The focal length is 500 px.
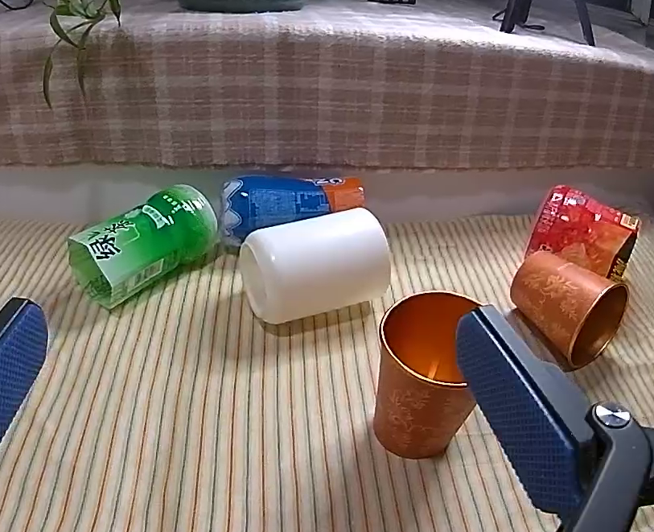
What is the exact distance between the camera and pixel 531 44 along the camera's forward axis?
0.439 meters

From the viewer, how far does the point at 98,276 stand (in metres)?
0.342

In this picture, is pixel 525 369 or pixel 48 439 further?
pixel 48 439

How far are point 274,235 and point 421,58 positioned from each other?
218 millimetres

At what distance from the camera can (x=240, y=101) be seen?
1.368ft

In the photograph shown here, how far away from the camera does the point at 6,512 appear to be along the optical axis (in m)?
0.212

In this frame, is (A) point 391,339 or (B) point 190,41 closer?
(A) point 391,339

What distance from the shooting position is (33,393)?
0.283 meters

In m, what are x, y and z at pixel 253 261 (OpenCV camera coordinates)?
(-0.051, -0.003, 0.347)

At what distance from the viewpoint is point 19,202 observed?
1.435ft

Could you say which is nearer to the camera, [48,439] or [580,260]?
[48,439]

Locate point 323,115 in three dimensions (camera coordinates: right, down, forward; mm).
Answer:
(-1, -136, 438)

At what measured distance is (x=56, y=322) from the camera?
341 millimetres

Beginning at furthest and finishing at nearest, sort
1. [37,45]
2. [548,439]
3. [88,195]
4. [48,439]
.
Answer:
1. [88,195]
2. [37,45]
3. [48,439]
4. [548,439]

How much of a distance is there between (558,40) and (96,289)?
21.13 inches

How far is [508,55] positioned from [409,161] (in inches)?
5.77

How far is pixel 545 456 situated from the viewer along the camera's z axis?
7.6cm

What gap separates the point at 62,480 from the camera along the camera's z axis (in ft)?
0.788

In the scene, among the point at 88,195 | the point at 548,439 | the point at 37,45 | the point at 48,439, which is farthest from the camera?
the point at 88,195

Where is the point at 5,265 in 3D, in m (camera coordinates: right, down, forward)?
(-0.287, 0.011, 0.382)

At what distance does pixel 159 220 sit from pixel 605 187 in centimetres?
52.4

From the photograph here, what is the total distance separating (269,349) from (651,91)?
0.522m

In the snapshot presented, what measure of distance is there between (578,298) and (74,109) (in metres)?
0.452
